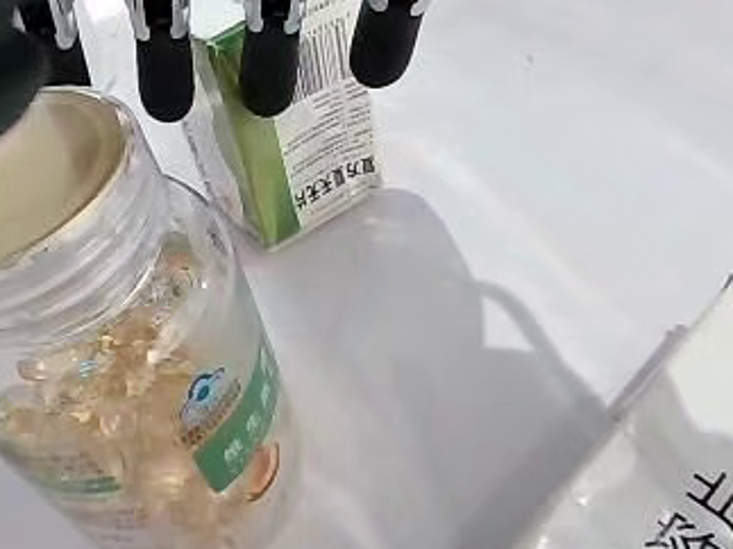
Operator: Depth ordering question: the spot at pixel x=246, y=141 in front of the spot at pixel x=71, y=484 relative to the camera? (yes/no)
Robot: no
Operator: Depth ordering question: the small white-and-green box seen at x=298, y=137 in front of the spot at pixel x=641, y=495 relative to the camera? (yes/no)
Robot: no
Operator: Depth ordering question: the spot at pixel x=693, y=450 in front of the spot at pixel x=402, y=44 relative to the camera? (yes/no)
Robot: yes
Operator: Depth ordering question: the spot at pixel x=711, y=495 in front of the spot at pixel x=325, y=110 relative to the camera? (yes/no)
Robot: yes
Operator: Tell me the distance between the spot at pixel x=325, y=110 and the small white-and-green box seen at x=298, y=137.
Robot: 0.010 meters
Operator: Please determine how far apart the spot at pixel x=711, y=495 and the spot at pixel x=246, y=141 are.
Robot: 0.119 meters
